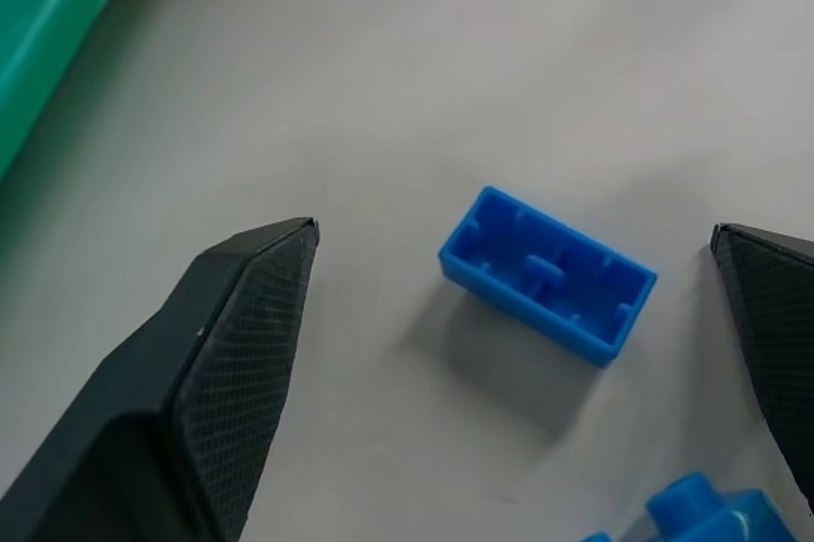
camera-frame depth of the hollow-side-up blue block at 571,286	98 mm
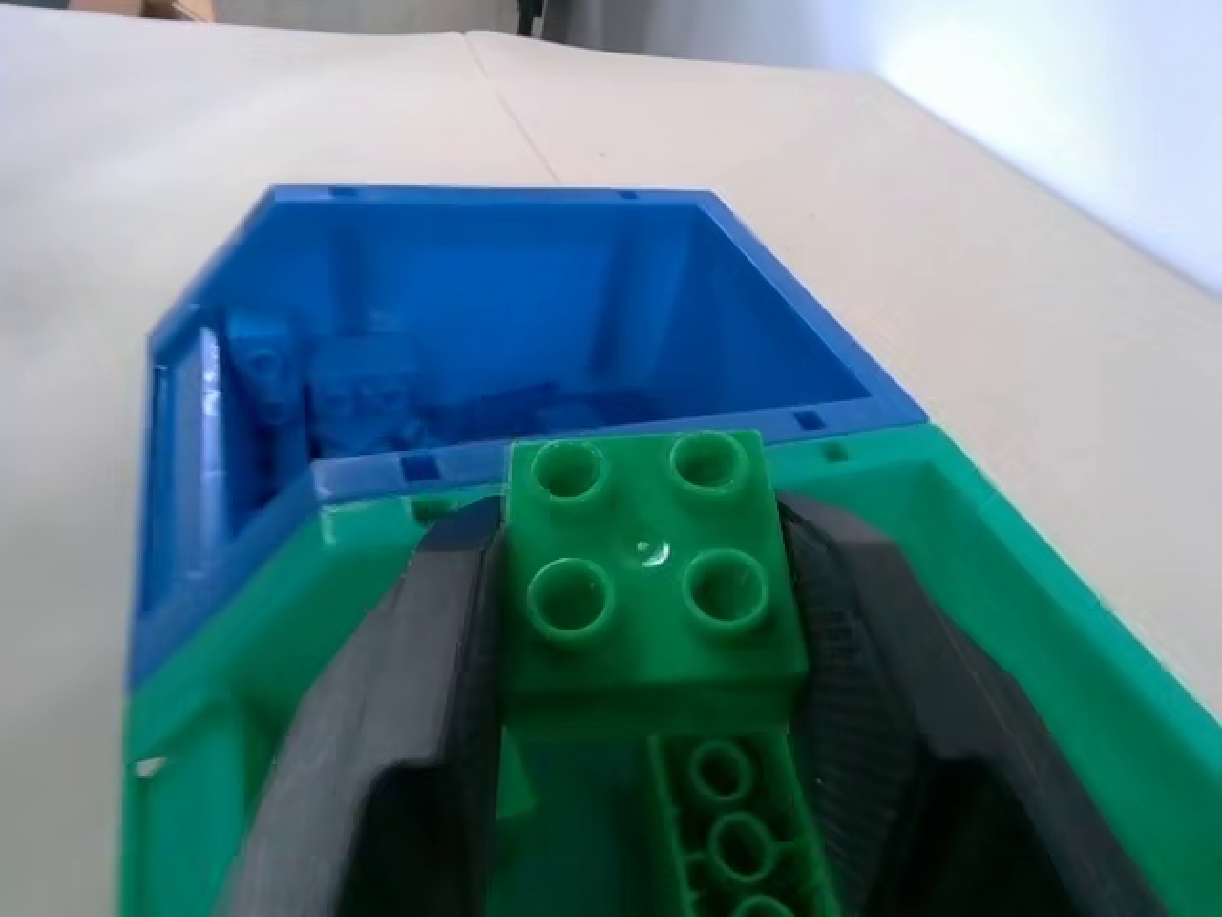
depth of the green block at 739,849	153 mm
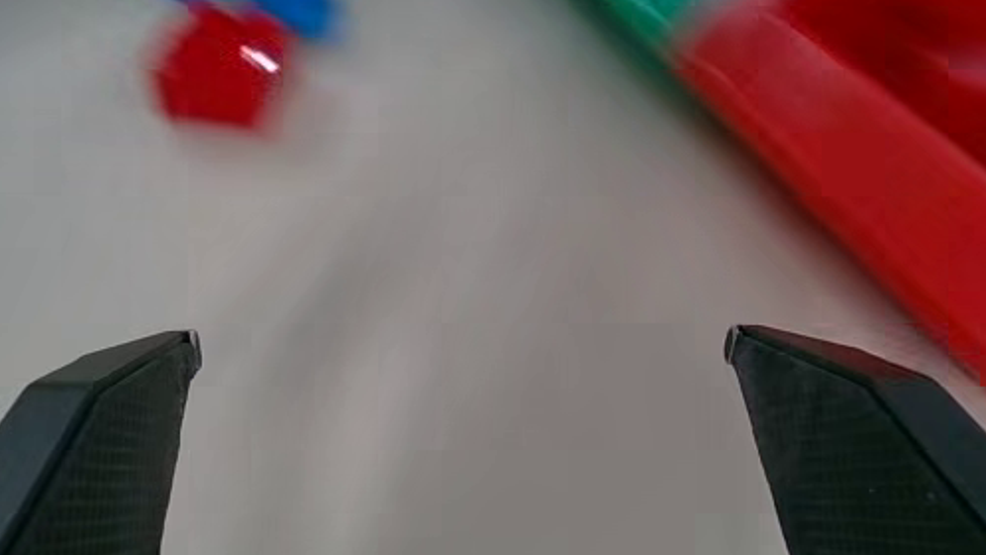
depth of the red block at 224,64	214 mm
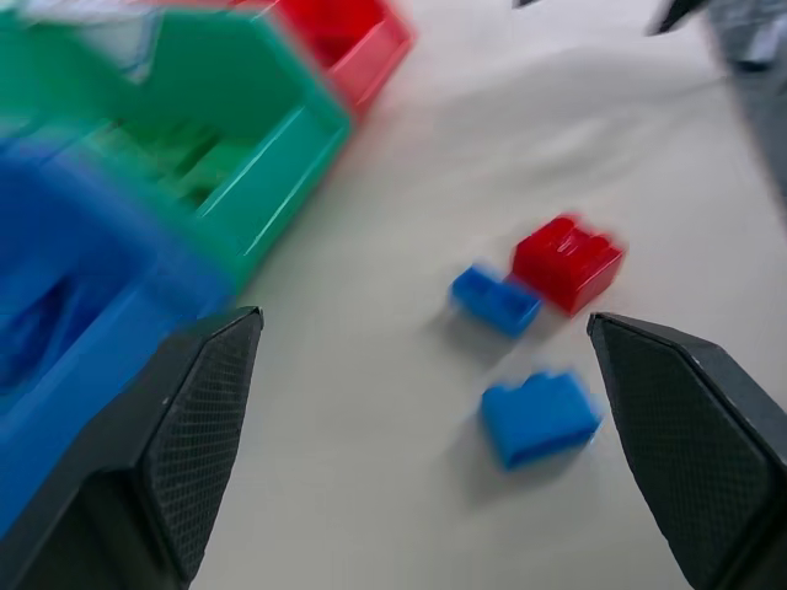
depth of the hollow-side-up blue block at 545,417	154 mm
